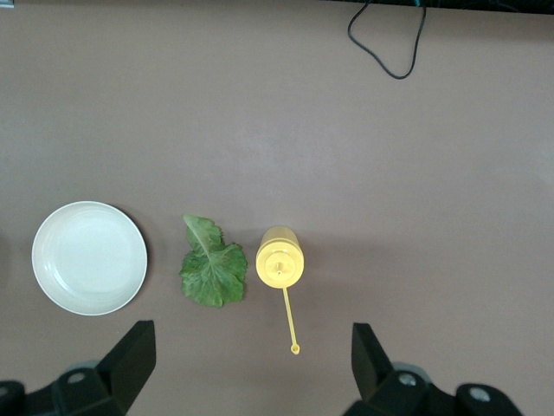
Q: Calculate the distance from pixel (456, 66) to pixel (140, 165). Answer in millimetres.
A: 574 mm
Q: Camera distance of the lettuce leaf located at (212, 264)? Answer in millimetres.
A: 574 mm
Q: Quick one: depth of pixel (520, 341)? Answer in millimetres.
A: 598 mm
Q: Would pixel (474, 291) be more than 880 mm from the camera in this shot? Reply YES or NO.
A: NO
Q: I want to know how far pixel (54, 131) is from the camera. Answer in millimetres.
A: 581 mm
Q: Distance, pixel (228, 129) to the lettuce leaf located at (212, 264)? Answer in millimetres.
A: 234 mm
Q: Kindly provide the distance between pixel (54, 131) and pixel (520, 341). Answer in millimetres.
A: 910 mm
